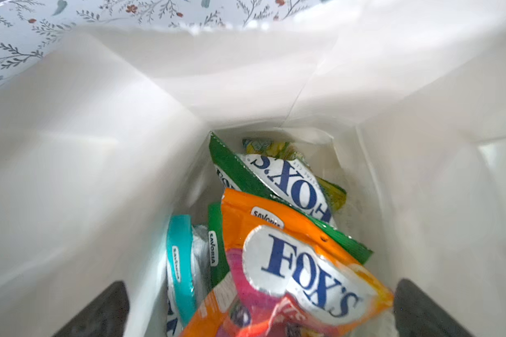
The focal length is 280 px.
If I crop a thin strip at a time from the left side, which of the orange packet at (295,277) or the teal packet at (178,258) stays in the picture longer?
the orange packet
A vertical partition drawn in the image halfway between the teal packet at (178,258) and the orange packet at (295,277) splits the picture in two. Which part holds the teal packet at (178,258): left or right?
left
